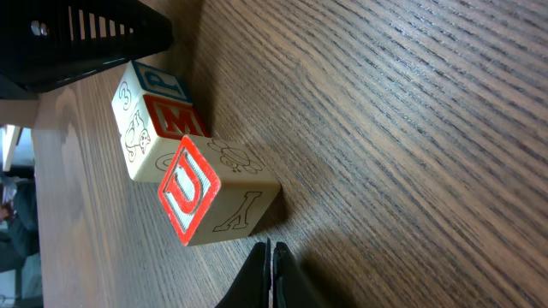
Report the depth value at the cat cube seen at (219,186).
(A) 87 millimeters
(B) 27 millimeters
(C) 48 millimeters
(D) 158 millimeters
(A)

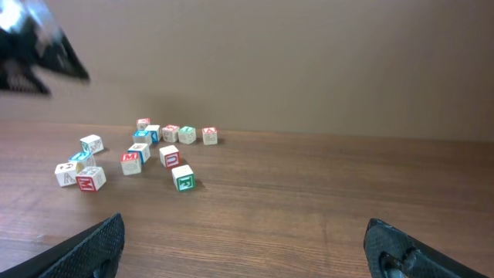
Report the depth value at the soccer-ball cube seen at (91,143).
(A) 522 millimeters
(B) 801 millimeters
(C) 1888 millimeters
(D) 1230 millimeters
(A)

